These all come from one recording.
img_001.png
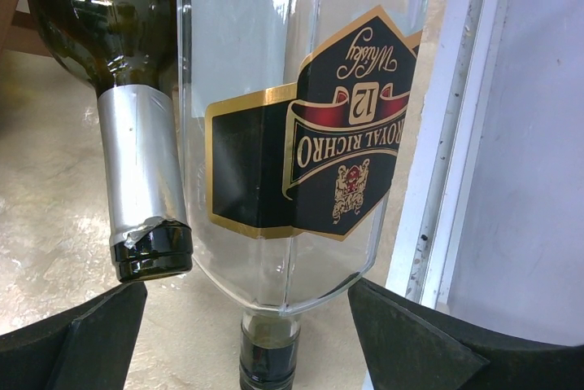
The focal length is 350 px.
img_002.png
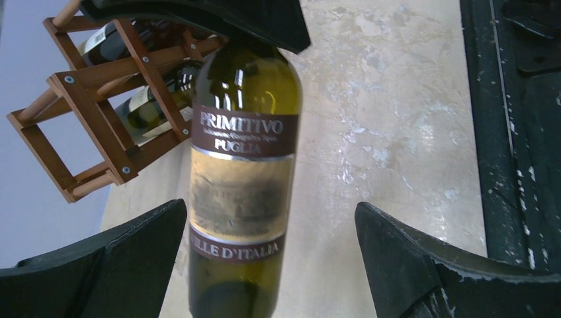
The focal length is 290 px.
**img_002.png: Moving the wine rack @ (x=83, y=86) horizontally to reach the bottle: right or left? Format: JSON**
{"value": "right"}

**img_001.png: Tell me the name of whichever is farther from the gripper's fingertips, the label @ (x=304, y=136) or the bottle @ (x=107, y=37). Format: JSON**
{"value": "bottle"}

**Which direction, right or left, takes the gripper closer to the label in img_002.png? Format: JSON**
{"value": "left"}

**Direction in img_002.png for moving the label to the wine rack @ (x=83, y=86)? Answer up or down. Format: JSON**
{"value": "up"}

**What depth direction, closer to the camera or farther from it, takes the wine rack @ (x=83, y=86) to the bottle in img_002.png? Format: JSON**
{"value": "closer"}

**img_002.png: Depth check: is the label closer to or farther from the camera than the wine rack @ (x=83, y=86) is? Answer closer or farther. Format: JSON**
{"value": "closer"}

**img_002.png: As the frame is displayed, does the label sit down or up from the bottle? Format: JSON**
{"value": "down"}

